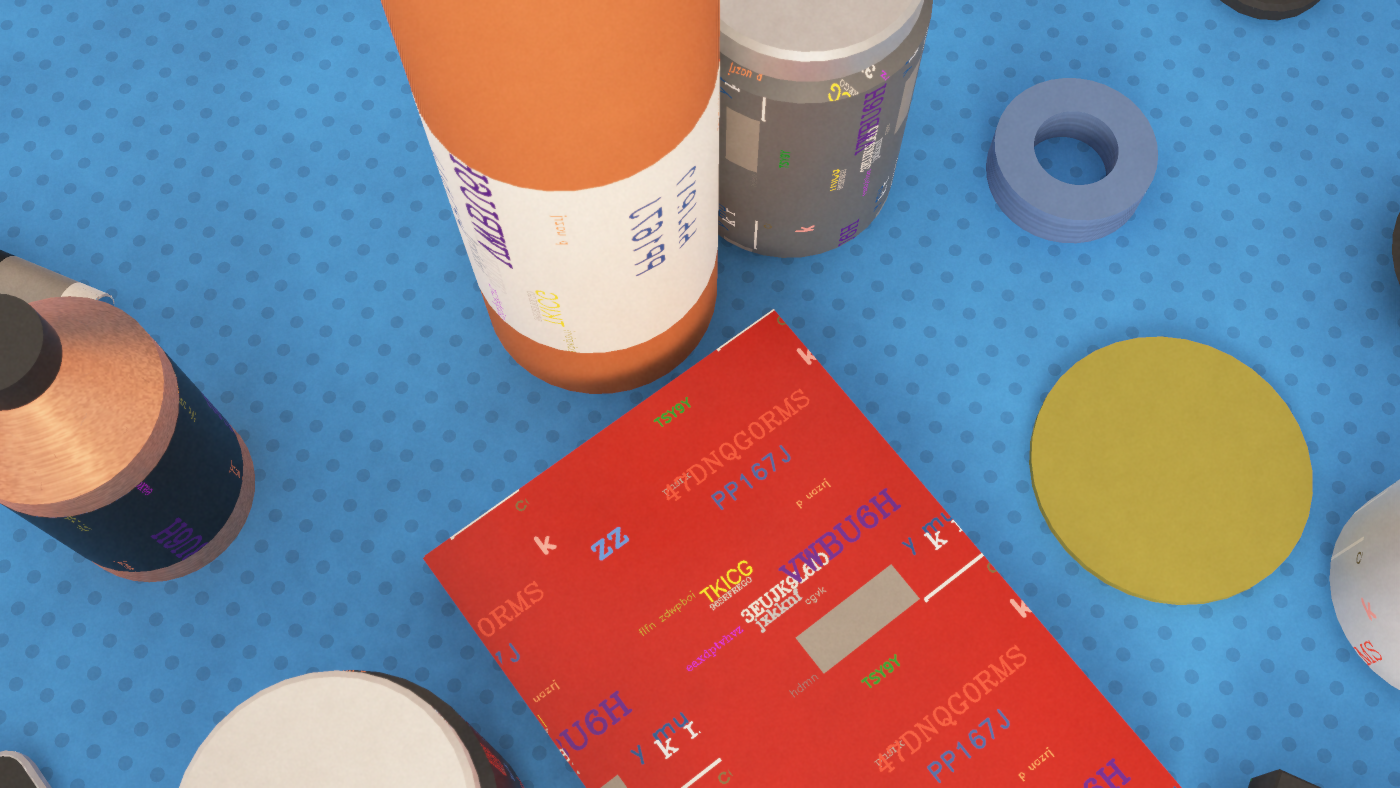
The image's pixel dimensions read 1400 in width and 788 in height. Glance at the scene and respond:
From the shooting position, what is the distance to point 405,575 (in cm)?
52.4

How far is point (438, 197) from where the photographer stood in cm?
57.8

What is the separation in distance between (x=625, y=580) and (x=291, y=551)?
12.4cm

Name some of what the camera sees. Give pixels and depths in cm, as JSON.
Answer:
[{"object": "coaster", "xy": [1170, 470], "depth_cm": 53.2}]

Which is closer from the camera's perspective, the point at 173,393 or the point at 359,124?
the point at 173,393

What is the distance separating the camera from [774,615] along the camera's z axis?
1.617ft

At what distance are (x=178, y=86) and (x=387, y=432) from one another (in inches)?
6.92

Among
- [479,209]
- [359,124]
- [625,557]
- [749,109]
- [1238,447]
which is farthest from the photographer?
[359,124]

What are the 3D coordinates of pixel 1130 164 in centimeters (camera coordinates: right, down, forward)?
(16.3, -8.7, 55.9)

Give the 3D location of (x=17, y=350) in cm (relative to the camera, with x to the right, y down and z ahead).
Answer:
(-18.7, -1.2, 40.6)

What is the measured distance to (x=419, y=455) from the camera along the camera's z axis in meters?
0.540

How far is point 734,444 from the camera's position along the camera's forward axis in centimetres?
51.4

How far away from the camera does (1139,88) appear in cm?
59.3

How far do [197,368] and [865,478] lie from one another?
251mm

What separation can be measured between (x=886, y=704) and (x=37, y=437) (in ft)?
0.891

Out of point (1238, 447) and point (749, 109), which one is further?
point (1238, 447)

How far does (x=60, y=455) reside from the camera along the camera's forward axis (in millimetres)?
427

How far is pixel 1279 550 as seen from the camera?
521 mm
